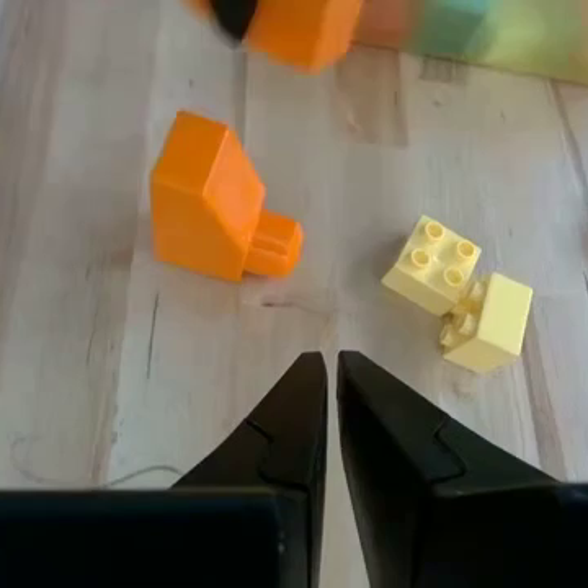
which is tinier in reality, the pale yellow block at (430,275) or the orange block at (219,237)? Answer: The pale yellow block.
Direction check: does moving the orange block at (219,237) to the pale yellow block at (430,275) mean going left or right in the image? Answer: Right.
